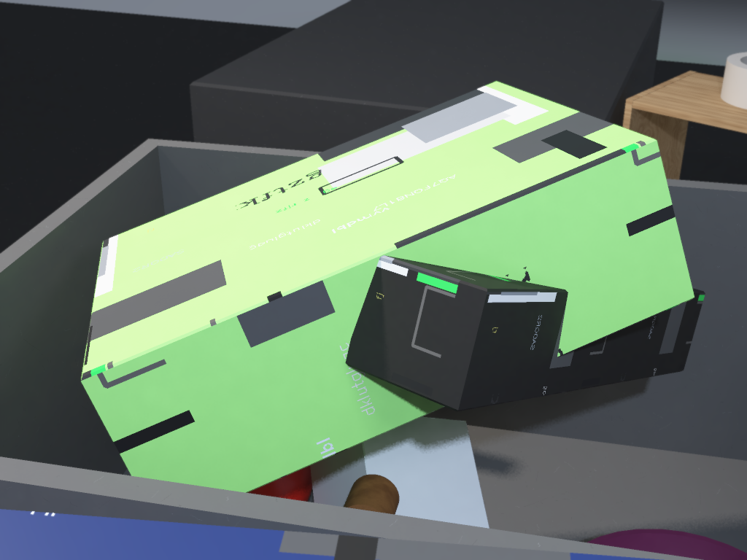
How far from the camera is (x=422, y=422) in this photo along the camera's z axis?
459 millimetres

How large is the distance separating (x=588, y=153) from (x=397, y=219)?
69 millimetres

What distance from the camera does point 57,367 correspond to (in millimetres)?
465

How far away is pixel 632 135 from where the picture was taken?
0.33 meters

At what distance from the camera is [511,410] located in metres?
0.58

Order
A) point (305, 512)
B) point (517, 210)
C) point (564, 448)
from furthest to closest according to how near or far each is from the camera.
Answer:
point (564, 448) > point (517, 210) > point (305, 512)

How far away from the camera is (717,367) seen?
0.54 metres

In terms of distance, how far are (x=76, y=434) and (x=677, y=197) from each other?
0.33 m

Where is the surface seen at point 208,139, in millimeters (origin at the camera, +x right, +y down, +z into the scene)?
(-232, -198, 1361)

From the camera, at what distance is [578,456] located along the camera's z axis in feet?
1.86

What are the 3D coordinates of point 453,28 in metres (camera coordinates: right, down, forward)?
(0.135, -0.425, 1.630)

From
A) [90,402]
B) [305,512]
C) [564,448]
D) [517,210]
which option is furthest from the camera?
[564,448]

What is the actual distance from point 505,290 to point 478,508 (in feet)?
0.59

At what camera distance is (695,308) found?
1.436ft

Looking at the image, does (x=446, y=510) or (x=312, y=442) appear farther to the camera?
(x=446, y=510)

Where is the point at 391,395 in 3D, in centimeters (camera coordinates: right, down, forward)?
(0.6, 3.9, 32.7)

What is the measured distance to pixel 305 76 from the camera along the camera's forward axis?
1358mm

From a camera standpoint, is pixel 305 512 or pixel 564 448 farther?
pixel 564 448

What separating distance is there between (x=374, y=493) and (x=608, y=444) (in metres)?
0.23

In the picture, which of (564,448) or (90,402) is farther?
(564,448)

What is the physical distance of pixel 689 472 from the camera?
21.86 inches

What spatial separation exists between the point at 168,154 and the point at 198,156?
18 mm

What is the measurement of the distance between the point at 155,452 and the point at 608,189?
0.17 m
